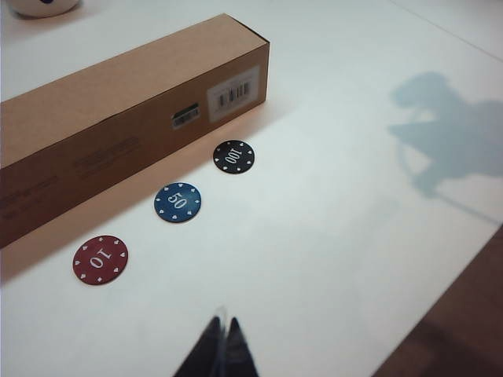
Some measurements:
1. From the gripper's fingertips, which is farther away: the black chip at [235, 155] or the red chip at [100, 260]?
black chip
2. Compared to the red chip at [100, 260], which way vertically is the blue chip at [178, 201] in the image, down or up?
up
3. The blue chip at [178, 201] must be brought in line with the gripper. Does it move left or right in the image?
right
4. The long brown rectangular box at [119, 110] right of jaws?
no
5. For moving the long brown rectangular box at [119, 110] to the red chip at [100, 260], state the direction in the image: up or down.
down
